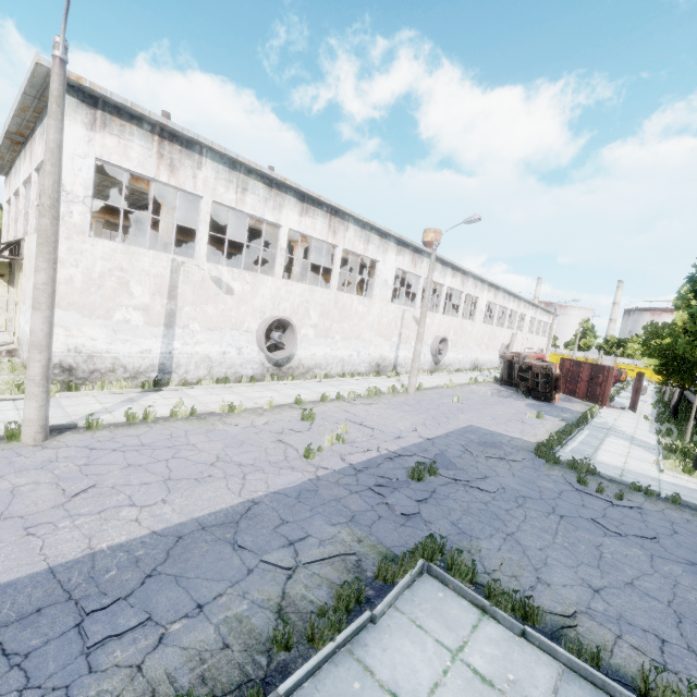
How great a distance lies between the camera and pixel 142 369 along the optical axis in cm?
1381

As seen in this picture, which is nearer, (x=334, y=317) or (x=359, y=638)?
(x=359, y=638)

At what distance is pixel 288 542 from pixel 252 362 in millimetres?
12410

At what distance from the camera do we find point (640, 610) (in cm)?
563

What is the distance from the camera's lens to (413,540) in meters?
6.58

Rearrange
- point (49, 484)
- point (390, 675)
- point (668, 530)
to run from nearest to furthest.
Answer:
point (390, 675)
point (49, 484)
point (668, 530)

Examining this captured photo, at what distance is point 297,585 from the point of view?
5.11 m

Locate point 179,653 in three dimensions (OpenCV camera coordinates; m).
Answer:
(-1.90, 3.42, 3.90)

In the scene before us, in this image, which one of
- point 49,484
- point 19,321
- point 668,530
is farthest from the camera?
point 19,321

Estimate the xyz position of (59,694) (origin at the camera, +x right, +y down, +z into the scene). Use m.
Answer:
(-2.79, 3.34, 3.36)

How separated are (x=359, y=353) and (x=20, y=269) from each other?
18086 millimetres

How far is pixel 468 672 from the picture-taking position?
4176 millimetres

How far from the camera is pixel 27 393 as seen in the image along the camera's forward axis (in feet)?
26.2

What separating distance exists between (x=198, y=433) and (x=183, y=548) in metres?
4.99

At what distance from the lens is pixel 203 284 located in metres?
15.0

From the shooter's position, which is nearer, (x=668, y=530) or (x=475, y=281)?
(x=668, y=530)

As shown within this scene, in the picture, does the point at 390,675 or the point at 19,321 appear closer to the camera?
the point at 390,675

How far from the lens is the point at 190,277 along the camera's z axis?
1457 cm

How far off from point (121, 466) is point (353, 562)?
18.2 feet

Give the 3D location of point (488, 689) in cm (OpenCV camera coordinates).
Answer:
(161, 392, 400)

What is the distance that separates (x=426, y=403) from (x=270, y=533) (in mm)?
13747

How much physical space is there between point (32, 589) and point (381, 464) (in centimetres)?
738

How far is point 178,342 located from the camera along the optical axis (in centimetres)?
1466
